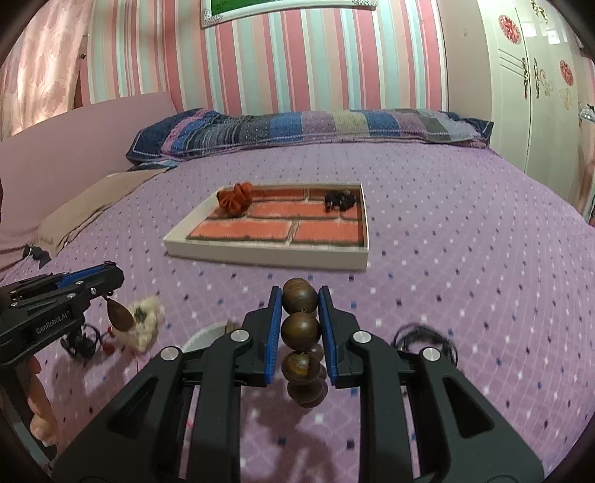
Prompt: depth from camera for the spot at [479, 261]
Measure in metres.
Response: 0.268 metres

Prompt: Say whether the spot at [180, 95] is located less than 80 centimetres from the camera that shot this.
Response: no

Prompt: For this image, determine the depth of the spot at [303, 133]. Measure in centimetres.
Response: 102.3 centimetres

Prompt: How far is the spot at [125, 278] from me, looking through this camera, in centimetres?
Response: 30.6 centimetres

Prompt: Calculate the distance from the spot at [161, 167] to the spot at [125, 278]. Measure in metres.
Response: 0.886 metres

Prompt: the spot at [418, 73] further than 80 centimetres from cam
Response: yes

